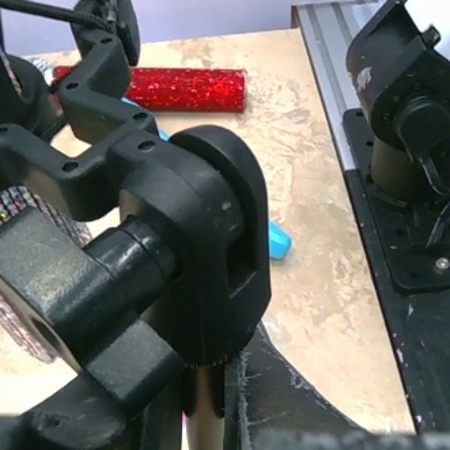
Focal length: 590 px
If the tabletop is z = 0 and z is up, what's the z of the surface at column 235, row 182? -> approximately 0.294 m
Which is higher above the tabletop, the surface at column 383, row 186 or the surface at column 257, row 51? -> the surface at column 383, row 186
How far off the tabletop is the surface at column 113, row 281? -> approximately 0.293 m
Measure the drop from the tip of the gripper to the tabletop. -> approximately 0.228 m
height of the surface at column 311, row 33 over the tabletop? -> approximately 0.000 m
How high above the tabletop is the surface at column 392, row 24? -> approximately 0.147 m
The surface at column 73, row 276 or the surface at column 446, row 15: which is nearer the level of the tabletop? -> the surface at column 446, row 15
